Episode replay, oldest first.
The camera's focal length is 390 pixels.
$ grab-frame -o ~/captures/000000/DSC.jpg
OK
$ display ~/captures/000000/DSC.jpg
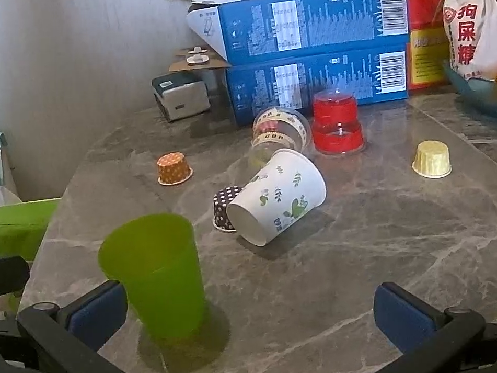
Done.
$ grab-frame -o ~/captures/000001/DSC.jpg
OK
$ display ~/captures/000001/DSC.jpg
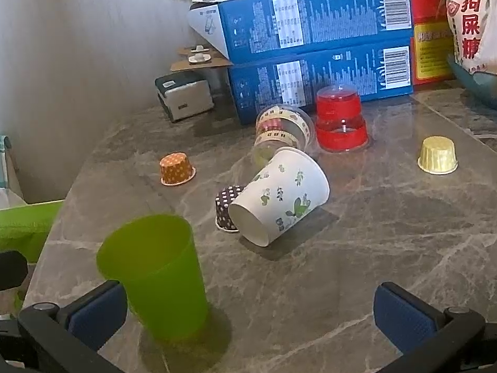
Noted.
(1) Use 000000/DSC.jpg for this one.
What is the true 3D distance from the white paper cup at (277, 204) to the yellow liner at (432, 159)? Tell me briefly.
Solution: roughly 20.8 centimeters
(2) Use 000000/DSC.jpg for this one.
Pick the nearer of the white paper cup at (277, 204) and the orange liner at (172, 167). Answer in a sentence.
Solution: It looks like the white paper cup is nearer.
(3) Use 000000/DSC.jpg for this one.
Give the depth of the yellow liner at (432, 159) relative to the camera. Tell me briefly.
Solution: Depth: 42.9 centimeters.
